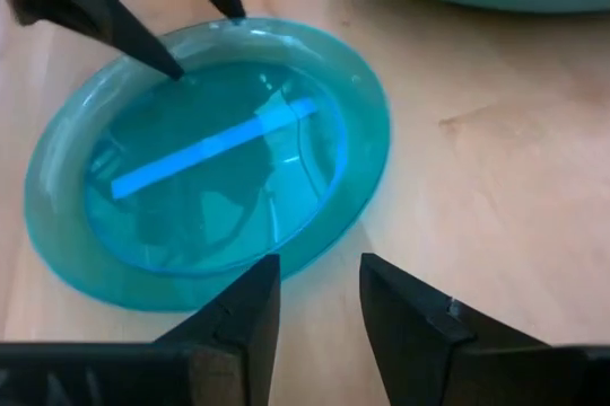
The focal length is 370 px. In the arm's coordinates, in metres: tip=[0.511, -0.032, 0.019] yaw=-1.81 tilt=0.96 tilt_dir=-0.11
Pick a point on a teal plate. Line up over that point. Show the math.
Teal plate: at (207, 170)
Going straight down, the gripper lands at: (322, 285)
Offset right in the image ≈ -0.046 m
Offset up in the image ≈ 0.054 m
Image right, in the arm's axes = (cos(yaw), sin(yaw)) = (cos(-1.81), sin(-1.81)) = (-0.237, -0.972)
Image up, in the arm's axes = (-sin(yaw), cos(yaw)) = (0.972, -0.237)
Move = offset right × image right + offset up × image up = -0.046 × (-0.237, -0.972) + 0.054 × (0.972, -0.237) = (0.063, 0.032) m
Goal = tip + move = (0.511, -0.032) + (0.063, 0.032) = (0.574, 0.000) m
Distance to move = √(0.063² + 0.032²) = 0.071 m
Lined up already (within 0.02 m)? 0.071 ≥ 0.02, so no
